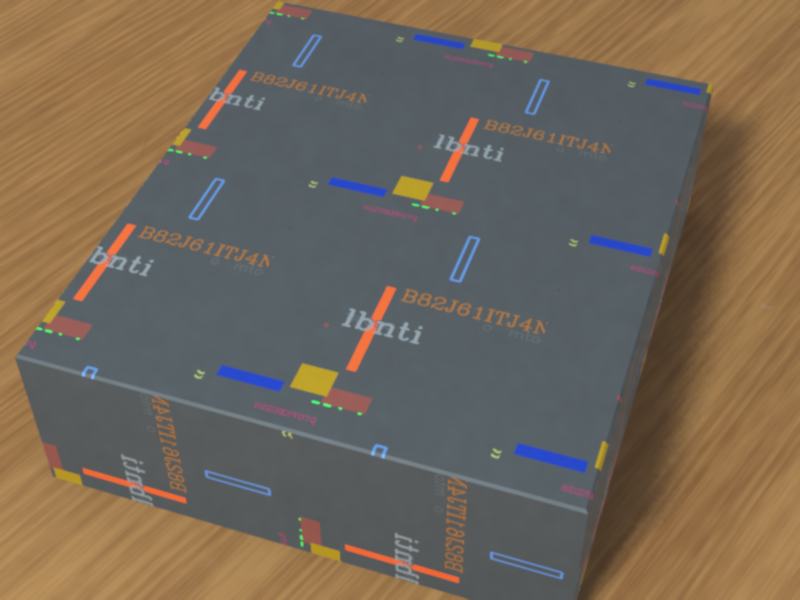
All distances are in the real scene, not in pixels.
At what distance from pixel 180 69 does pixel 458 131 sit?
178mm

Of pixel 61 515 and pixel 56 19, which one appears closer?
pixel 61 515

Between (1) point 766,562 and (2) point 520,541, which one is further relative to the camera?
(1) point 766,562

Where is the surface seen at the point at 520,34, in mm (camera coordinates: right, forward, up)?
(55, 596, 121)

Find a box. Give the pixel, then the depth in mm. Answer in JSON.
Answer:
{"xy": [382, 303], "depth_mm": 394}

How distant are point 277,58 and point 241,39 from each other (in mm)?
119

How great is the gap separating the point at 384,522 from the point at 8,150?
25.9cm

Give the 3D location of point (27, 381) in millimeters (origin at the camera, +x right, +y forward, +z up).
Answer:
(-110, 386, -24)

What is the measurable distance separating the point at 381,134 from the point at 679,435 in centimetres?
14.3

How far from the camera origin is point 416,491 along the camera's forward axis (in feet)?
1.18

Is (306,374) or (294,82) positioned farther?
(294,82)

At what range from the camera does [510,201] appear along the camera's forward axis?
0.43 metres

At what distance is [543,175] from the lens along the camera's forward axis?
0.43m

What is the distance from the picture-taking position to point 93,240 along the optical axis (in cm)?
50.0

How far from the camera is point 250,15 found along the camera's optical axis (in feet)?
1.99

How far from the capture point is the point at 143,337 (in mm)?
384

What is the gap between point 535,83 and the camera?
1.545ft

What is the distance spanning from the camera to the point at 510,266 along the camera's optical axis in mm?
405
